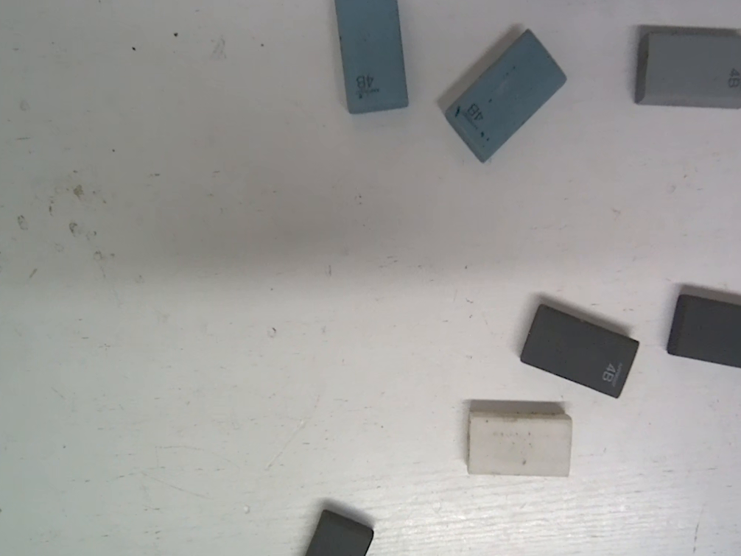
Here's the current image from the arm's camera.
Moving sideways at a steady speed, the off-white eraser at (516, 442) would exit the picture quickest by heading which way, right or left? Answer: right
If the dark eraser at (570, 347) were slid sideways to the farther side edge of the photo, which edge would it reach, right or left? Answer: left
